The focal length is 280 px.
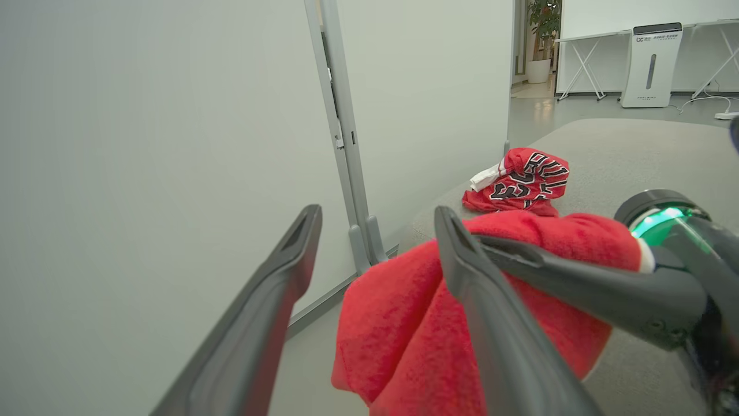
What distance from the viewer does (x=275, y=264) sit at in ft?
0.253

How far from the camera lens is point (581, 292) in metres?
0.099

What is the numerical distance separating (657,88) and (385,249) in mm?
3315

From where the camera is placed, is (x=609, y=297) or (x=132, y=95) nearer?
(x=609, y=297)

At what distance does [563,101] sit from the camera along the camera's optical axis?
136.76 inches

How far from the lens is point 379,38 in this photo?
2.462 ft

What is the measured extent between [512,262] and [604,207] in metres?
0.521

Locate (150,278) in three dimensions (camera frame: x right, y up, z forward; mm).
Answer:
(-407, -147, 512)

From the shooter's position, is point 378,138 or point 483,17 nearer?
point 378,138

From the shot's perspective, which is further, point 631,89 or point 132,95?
point 631,89

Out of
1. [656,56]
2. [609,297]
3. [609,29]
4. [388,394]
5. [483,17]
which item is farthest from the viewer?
[609,29]

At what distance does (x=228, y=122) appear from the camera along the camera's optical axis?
550 millimetres

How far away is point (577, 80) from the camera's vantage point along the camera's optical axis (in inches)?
136.11

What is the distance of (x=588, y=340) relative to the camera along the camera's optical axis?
0.111 m

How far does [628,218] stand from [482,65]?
3.693 feet

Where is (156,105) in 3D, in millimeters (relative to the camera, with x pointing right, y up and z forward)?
(-360, 158, 464)

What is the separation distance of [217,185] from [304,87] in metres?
0.286

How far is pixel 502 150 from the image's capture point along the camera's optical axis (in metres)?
1.376

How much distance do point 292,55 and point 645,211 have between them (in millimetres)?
640

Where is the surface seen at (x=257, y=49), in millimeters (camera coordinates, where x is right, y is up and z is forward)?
(-224, 297, 555)

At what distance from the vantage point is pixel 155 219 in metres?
0.500

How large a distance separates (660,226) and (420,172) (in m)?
0.860

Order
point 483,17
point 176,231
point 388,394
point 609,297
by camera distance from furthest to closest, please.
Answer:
point 483,17, point 176,231, point 388,394, point 609,297
